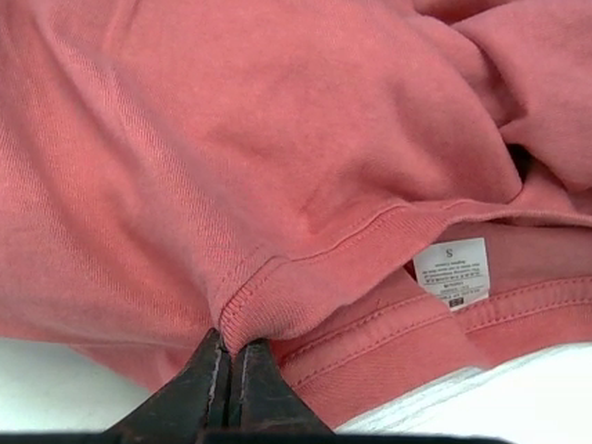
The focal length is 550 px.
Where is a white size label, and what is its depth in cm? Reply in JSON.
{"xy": [450, 269], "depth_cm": 19.5}
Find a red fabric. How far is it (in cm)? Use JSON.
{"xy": [114, 151], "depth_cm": 15.8}
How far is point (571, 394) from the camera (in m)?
0.207
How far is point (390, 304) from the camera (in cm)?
18.6
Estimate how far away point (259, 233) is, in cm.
15.8
